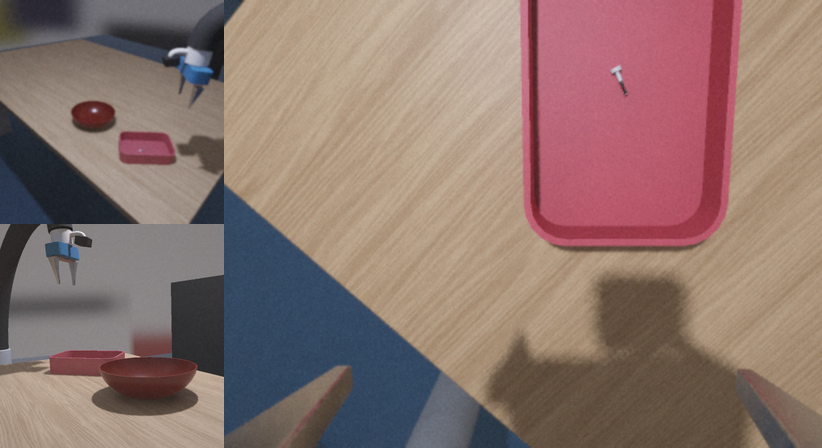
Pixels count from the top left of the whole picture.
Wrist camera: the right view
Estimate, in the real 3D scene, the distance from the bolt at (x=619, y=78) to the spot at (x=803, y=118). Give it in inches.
About 5.4 inches
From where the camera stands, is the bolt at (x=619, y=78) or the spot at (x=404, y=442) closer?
The bolt at (x=619, y=78)
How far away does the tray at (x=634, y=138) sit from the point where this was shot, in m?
About 0.341 meters
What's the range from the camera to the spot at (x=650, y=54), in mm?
About 329 millimeters
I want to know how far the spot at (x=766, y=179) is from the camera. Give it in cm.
About 34.2 centimeters
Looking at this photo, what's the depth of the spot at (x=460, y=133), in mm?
About 353 millimeters
